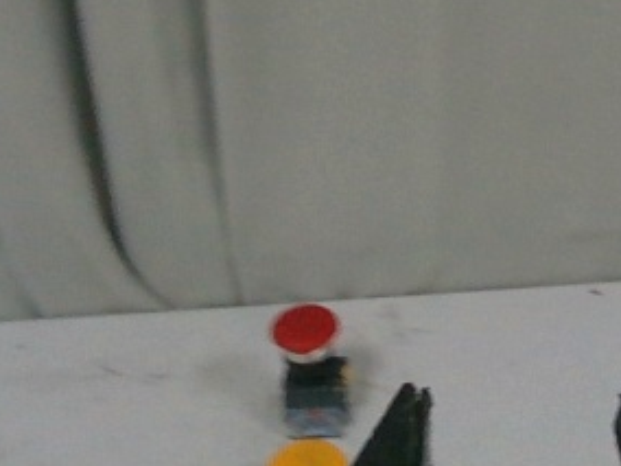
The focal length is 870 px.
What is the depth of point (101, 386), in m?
0.552
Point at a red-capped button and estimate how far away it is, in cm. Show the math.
Pixel: (302, 331)
Edges: (272, 330), (337, 330)
Apparent span = 337 - 272 = 65 px
True span ≈ 3.6 cm
Depth = focal length · true span / apparent span = 870 · 3.6 / 65 = 48.2 cm
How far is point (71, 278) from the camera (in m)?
0.582
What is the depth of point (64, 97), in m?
0.493
